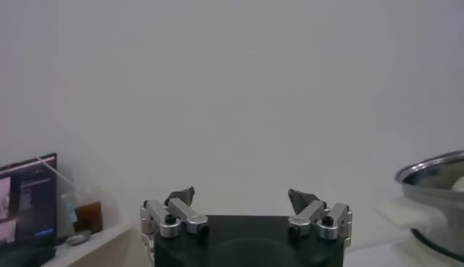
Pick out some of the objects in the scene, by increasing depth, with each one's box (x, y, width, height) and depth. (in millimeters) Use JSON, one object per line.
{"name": "metal pot", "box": [395, 151, 69, 104], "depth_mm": 362}
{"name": "silver metal object", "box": [65, 230, 26, 16], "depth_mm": 556}
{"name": "black laptop", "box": [0, 153, 57, 105], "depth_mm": 693}

